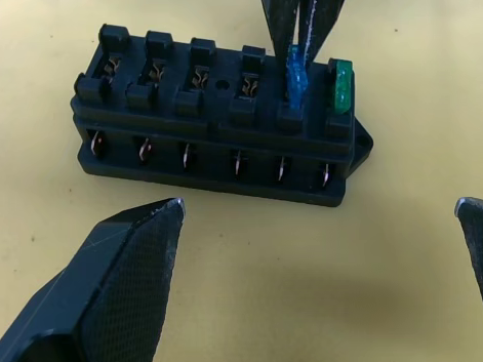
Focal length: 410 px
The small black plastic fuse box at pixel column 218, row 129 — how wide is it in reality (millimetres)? Approx. 47 millimetres
